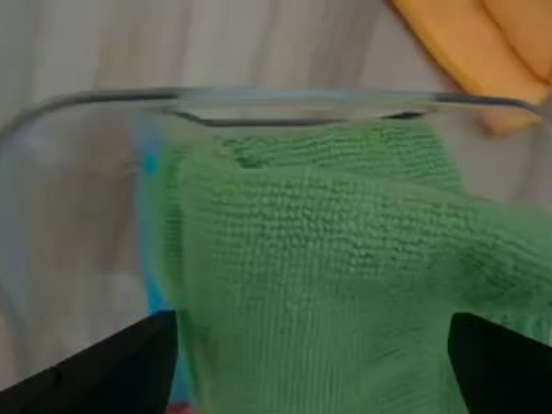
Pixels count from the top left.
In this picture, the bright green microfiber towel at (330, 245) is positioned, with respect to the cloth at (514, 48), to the left.
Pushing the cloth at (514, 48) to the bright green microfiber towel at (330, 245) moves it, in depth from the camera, closer
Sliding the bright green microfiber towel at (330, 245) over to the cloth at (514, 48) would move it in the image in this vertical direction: up.
